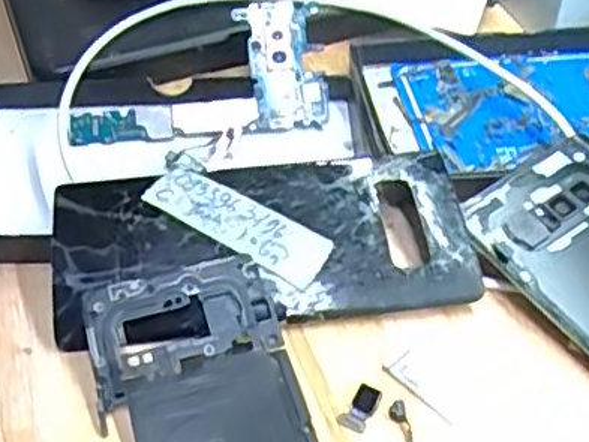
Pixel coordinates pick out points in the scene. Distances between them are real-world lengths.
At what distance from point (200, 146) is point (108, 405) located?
0.432 feet

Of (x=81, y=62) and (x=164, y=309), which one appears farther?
(x=81, y=62)

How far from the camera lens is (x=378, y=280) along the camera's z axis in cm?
31.4

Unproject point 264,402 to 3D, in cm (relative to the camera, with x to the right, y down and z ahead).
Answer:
(-1.0, 6.1, 28.5)

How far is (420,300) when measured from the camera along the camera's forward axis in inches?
12.36

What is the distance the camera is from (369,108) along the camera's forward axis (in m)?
0.38

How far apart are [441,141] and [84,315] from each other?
17.3 centimetres

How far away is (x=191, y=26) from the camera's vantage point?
0.42m

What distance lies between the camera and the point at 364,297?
312mm

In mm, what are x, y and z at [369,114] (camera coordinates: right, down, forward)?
(34, -48, 382)

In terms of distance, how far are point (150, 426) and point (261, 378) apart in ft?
0.13

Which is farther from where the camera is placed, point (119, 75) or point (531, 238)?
point (119, 75)

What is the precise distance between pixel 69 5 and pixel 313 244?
21.0cm

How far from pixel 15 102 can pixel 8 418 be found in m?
0.17

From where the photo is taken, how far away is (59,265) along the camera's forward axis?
31.8 cm

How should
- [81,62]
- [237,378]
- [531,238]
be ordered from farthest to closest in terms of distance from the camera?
1. [81,62]
2. [531,238]
3. [237,378]

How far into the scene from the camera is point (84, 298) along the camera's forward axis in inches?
12.05

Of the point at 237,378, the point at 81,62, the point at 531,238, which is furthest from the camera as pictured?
the point at 81,62

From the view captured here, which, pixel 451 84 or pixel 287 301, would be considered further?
pixel 451 84

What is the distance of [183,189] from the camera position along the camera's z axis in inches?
13.18

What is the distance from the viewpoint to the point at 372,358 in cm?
30.1

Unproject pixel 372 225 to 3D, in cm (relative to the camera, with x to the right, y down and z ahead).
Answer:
(3.0, 0.2, 32.5)

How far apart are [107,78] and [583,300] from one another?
0.24 metres
